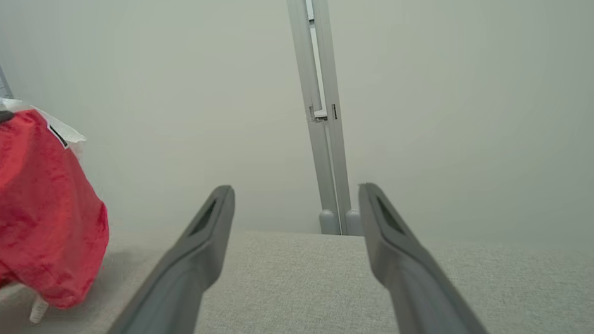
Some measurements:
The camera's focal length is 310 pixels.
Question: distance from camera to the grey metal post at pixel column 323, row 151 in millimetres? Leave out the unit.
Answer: 741

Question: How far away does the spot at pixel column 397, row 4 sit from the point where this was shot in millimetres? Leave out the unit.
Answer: 588

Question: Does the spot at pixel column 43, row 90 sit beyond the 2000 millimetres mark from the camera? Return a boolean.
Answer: False

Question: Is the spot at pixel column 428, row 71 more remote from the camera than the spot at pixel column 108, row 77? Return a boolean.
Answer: False

